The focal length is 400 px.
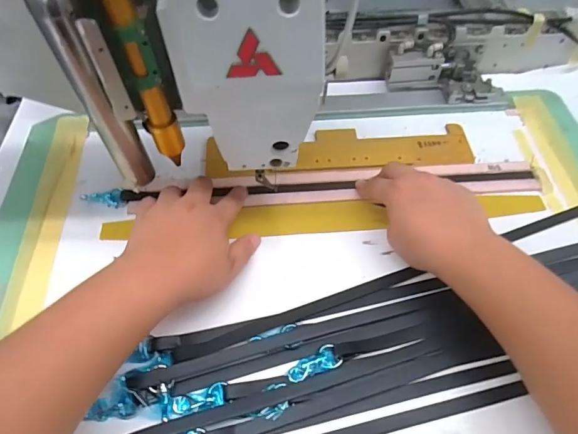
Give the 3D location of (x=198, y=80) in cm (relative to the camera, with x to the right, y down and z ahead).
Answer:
(-6.4, -9.7, 28.3)

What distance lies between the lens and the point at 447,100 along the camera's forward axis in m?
0.53

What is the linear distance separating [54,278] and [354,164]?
347mm

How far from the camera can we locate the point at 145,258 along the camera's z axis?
1.051 ft

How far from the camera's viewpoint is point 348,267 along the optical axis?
1.359ft

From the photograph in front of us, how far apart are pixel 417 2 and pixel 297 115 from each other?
69.2 centimetres

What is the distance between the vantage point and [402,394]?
1.134 ft

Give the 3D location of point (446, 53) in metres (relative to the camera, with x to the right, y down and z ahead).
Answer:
(0.209, -0.216, 0.526)

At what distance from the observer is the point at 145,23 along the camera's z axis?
0.28 meters

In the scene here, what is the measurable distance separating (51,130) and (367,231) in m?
0.42

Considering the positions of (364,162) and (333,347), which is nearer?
(333,347)

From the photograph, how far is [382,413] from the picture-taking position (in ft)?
1.11

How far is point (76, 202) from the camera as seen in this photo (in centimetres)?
44.7

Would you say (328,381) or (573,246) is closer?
(328,381)

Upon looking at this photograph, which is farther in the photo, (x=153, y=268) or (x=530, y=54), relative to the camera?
(x=530, y=54)

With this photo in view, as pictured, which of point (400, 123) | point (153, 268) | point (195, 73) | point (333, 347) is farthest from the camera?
point (400, 123)

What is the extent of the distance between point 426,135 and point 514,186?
120mm

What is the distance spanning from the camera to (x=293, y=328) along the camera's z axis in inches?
14.57

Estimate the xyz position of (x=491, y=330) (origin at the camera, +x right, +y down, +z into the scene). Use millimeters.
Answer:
(163, 92, 320)

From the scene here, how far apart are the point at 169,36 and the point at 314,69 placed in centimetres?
10.0

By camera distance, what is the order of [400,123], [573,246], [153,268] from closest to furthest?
1. [153,268]
2. [573,246]
3. [400,123]

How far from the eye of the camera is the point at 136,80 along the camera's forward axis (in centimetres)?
31.1

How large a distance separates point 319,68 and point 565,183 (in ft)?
1.18
